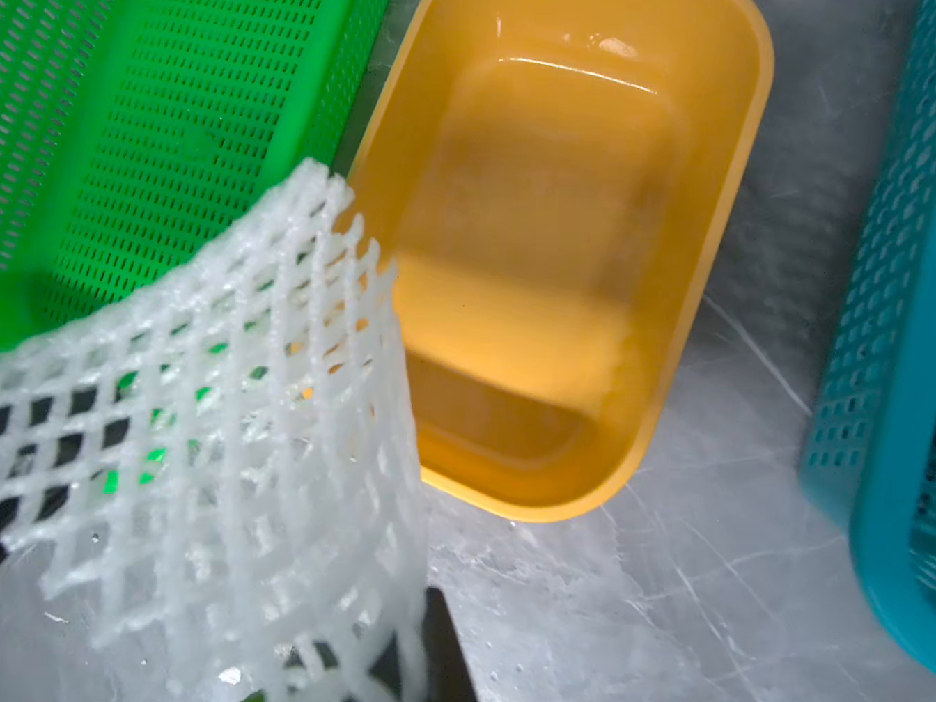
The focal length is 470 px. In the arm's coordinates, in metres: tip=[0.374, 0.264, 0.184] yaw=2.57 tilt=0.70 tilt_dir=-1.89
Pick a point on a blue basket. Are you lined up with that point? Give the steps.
Blue basket: pixel (906, 509)
Spot straight below the gripper: (403, 615)
Offset right in the picture: about 0.135 m
Offset up in the picture: about 0.016 m
Picture right, in the arm's axes = (cos(yaw), sin(yaw)) = (cos(2.57), sin(2.57)) = (-0.841, 0.541)
Picture up, in the arm's axes = (-sin(yaw), cos(yaw)) = (-0.541, -0.841)
Move = offset right * picture right + offset up * picture up = 0.135 * (-0.841, 0.541) + 0.016 * (-0.541, -0.841) = (-0.122, 0.060) m
New position = tip + move = (0.374, 0.264) + (-0.122, 0.060) = (0.252, 0.324) m
Length of the move = sqrt((-0.122)^2 + 0.060^2) = 0.136 m
Lined up (within 0.02 m)? 0.136 >= 0.02, so no
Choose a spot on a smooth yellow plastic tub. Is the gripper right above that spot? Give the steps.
Smooth yellow plastic tub: pixel (554, 152)
Spot straight below the gripper: (403, 615)
Offset right in the picture: about 0.056 m
Offset up in the picture: about 0.193 m
Picture right, in the arm's axes = (cos(yaw), sin(yaw)) = (cos(2.57), sin(2.57)) = (-0.841, 0.541)
Picture up, in the arm's axes = (-sin(yaw), cos(yaw)) = (-0.541, -0.841)
Move = offset right * picture right + offset up * picture up = 0.056 * (-0.841, 0.541) + 0.193 * (-0.541, -0.841) = (-0.152, -0.132) m
New position = tip + move = (0.374, 0.264) + (-0.152, -0.132) = (0.222, 0.132) m
Length of the move = sqrt((-0.152)^2 + (-0.132)^2) = 0.201 m
Lined up (within 0.02 m)? 0.201 >= 0.02, so no
